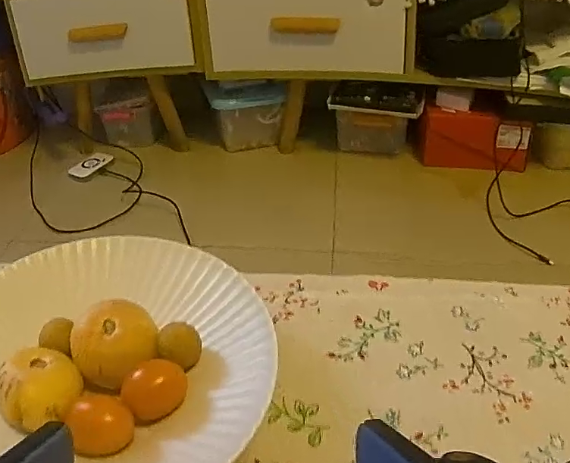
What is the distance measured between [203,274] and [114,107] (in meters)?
0.917

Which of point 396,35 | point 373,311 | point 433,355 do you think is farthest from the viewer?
point 396,35

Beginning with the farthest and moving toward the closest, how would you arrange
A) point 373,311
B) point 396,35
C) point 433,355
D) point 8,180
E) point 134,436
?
point 8,180 → point 396,35 → point 373,311 → point 433,355 → point 134,436

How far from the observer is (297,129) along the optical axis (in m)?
1.156

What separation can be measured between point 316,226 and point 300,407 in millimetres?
685

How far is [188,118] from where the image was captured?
1.213 meters

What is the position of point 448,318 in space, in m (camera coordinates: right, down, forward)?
(0.106, 0.054, 0.350)

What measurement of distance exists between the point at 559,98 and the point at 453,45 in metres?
0.237

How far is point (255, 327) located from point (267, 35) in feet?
2.641

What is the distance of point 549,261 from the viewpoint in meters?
0.887

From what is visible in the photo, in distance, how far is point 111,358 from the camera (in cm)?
28.2

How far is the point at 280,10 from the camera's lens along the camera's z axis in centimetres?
96.1

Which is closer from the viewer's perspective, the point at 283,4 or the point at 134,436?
the point at 134,436

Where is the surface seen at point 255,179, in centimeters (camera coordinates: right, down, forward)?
(-5.7, -10.2, 109.4)

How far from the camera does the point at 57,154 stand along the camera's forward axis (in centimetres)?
120.9

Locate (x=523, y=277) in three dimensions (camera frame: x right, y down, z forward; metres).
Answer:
(0.389, 0.065, 0.858)

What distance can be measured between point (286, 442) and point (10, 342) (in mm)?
178

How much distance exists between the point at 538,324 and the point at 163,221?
0.758 m

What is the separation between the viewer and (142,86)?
3.691 feet

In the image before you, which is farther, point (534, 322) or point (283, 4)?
point (283, 4)

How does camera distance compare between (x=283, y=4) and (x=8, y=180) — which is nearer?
(x=283, y=4)

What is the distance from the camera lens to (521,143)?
1061 mm

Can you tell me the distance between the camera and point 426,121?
1076 millimetres
